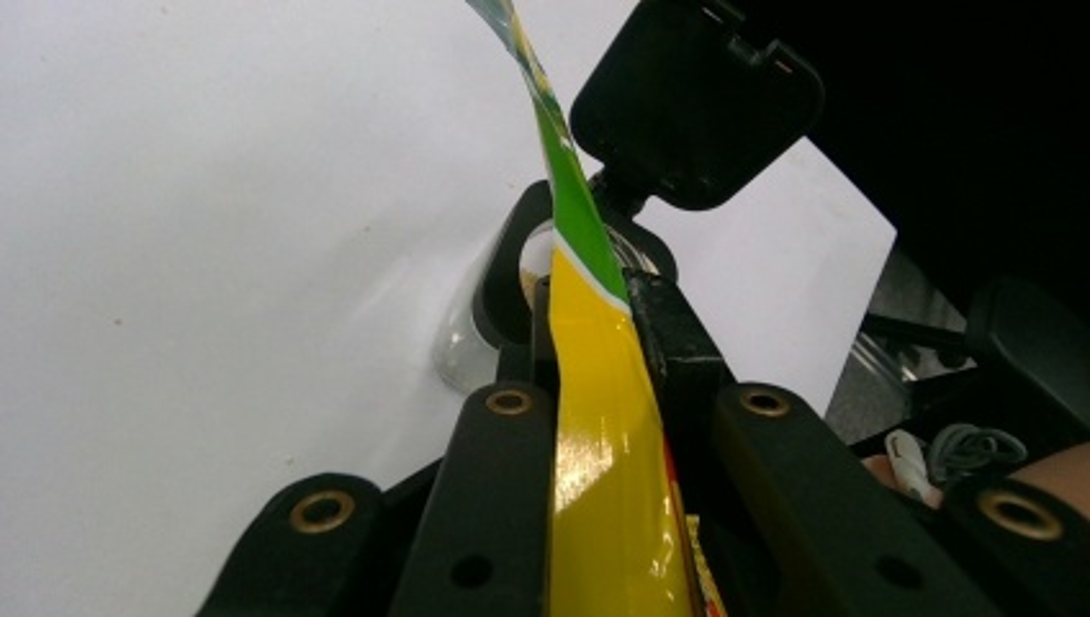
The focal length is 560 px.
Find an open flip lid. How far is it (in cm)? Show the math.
Position in the image: (695, 98)
Endpoints: (613, 47), (773, 160)
Size in pixels = √((773 − 613)² + (160 − 47)²) = 196 px
True size ≈ 7.1 cm
Depth = focal length × true size ÷ size in pixels = 560 × 7.1 ÷ 196 = 20.3 cm
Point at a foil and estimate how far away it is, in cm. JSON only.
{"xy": [605, 425], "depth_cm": 8.1}
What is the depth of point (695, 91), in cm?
19.3
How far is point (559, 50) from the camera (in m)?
0.36
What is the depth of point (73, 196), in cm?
22.6
